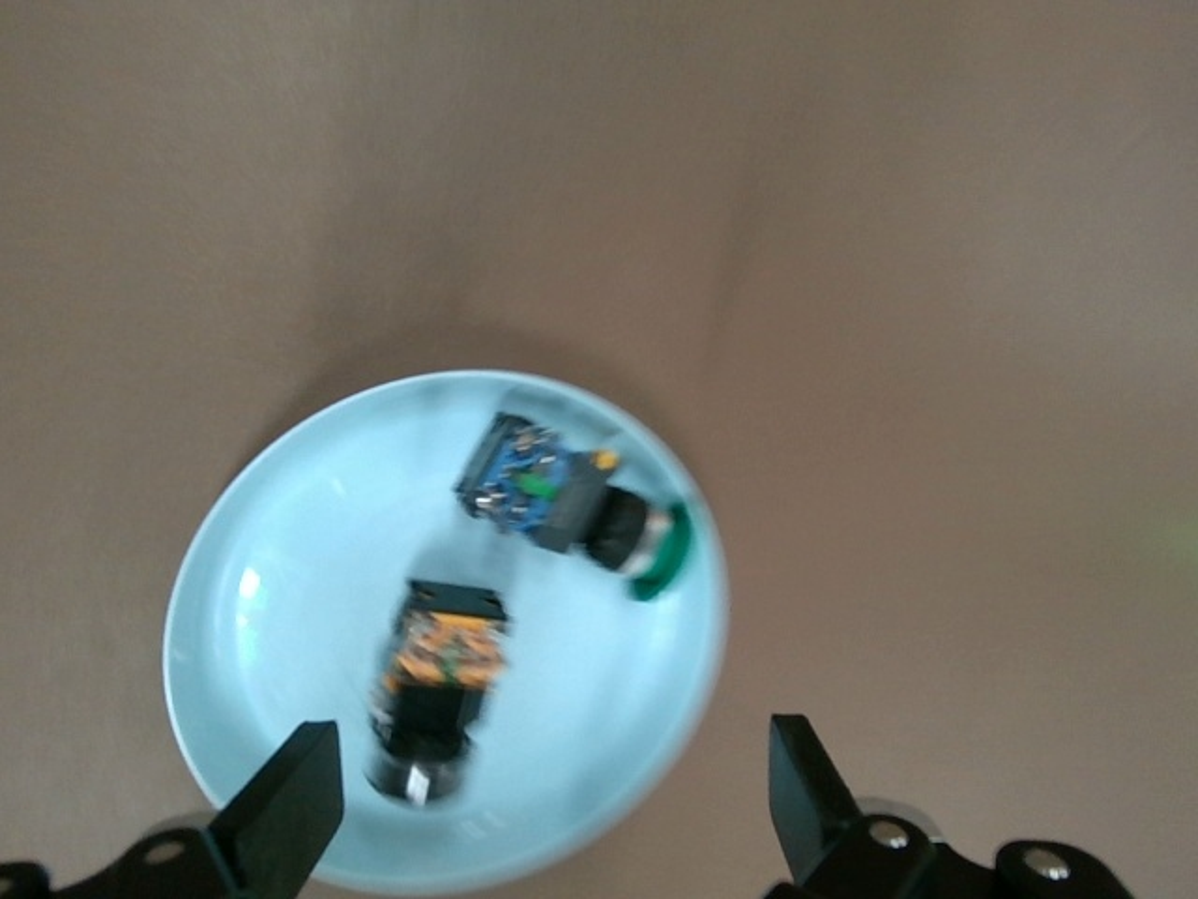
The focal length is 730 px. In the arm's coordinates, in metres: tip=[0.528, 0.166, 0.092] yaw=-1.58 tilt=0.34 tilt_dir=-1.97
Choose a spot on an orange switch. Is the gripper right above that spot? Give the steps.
Orange switch: at (435, 684)
Where the gripper would land: (488, 578)
Error right in the image ≈ -0.022 m
Error up in the image ≈ -0.027 m
Image right, in the arm's axes = (cos(yaw), sin(yaw)) = (cos(-1.58), sin(-1.58)) = (-0.009, -1.000)
Image up, in the arm's axes = (-sin(yaw), cos(yaw)) = (1.000, -0.009)
Move = error right × image right + error up × image up = -0.022 × (-0.009, -1.000) + (-0.027) × (1.000, -0.009) = (-0.027, 0.022) m
Goal = tip + move = (0.528, 0.166) + (-0.027, 0.022) = (0.501, 0.188) m
Length of the move = √((-0.027)² + 0.022²) = 0.035 m
Lined up (within 0.02 m)? 0.035 ≥ 0.02, so no
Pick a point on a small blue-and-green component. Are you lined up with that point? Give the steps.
Small blue-and-green component: at (564, 502)
Where the gripper would land: (488, 578)
Error right in the image ≈ 0.022 m
Error up in the image ≈ 0.032 m
Image right, in the arm's axes = (cos(yaw), sin(yaw)) = (cos(-1.58), sin(-1.58)) = (-0.009, -1.000)
Image up, in the arm's axes = (-sin(yaw), cos(yaw)) = (1.000, -0.009)
Move = error right × image right + error up × image up = 0.022 × (-0.009, -1.000) + 0.032 × (1.000, -0.009) = (0.032, -0.022) m
Goal = tip + move = (0.528, 0.166) + (0.032, -0.022) = (0.560, 0.144) m
Length of the move = √(0.032² + (-0.022)²) = 0.039 m
Lined up (within 0.02 m)? 0.039 ≥ 0.02, so no
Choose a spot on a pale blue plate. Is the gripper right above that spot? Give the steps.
Pale blue plate: at (283, 583)
Where the gripper would land: (488, 578)
Error right in the image ≈ -0.067 m
Error up in the image ≈ 0.008 m
Image right, in the arm's axes = (cos(yaw), sin(yaw)) = (cos(-1.58), sin(-1.58)) = (-0.009, -1.000)
Image up, in the arm's axes = (-sin(yaw), cos(yaw)) = (1.000, -0.009)
Move = error right × image right + error up × image up = -0.067 × (-0.009, -1.000) + 0.008 × (1.000, -0.009) = (0.009, 0.067) m
Goal = tip + move = (0.528, 0.166) + (0.009, 0.067) = (0.537, 0.233) m
Length of the move = √(0.009² + 0.067²) = 0.068 m
Lined up (within 0.02 m)? 0.068 ≥ 0.02, so no
